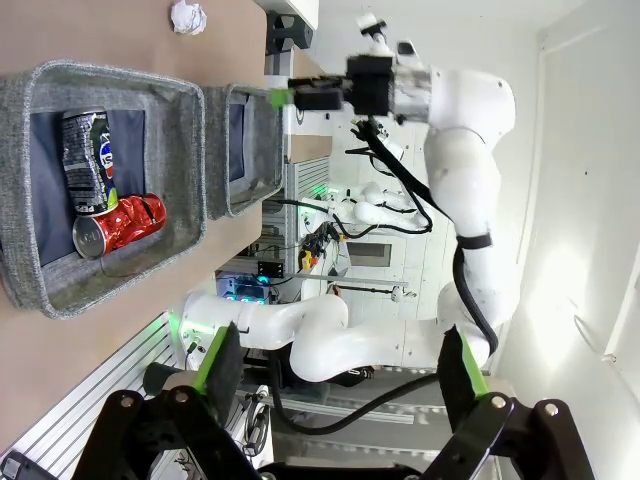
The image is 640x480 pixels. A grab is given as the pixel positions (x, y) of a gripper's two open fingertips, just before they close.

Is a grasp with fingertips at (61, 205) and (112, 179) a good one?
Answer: Yes

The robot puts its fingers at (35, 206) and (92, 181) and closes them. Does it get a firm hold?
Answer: No

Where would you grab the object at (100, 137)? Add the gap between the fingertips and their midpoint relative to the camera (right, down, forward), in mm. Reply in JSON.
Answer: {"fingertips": [[72, 209], [122, 188]], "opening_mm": 84, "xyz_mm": [-251, -53, 353]}

